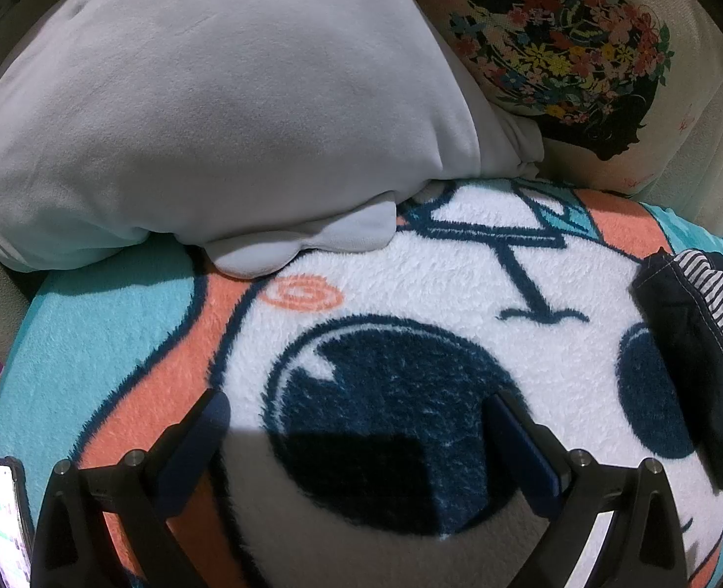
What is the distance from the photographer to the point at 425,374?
0.116m

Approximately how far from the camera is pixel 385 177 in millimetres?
148

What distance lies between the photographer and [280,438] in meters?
0.099

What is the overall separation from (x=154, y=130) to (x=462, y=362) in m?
0.154

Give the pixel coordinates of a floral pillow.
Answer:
(568,61)

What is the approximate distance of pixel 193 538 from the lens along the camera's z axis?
0.069 metres

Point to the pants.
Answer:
(696,347)

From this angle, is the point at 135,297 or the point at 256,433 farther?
the point at 135,297

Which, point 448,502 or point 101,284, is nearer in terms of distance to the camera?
point 448,502

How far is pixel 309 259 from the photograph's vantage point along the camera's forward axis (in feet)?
0.509

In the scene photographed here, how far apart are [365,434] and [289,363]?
0.138 ft

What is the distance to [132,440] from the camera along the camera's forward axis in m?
0.089

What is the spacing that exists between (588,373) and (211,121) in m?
0.196

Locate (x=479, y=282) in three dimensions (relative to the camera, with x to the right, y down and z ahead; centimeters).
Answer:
(6.0, -0.6, 14.5)

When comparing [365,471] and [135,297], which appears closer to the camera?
[365,471]

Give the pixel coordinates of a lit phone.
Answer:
(6, 525)

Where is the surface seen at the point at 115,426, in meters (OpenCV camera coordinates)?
(-0.110, 0.058, 0.091)

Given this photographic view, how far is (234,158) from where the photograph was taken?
10.6 cm

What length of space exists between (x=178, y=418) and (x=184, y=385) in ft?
0.050

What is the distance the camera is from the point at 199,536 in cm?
7.0

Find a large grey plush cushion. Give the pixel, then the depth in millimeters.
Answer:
(203, 121), 88 millimeters
